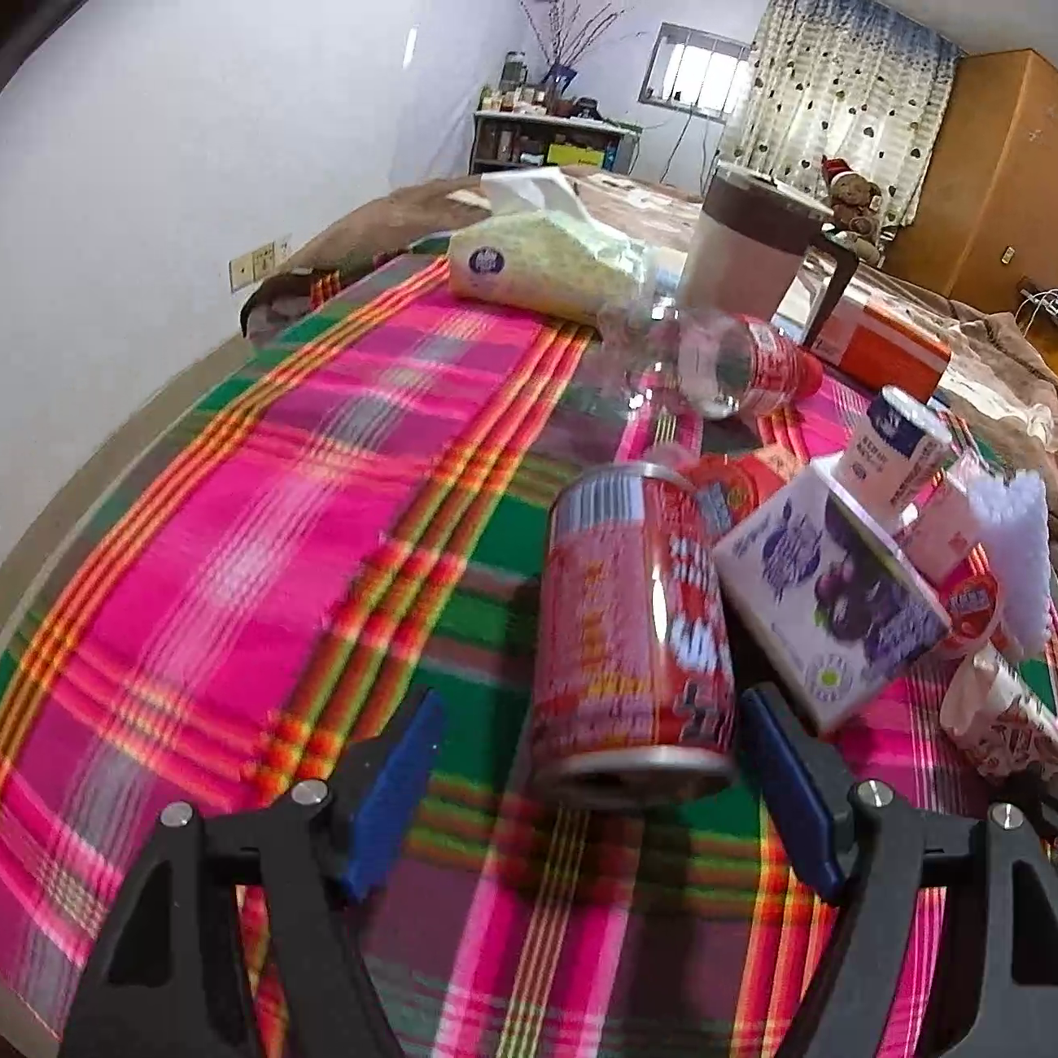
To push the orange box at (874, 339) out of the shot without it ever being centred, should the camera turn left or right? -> Left
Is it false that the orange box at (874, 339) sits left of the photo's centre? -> Yes
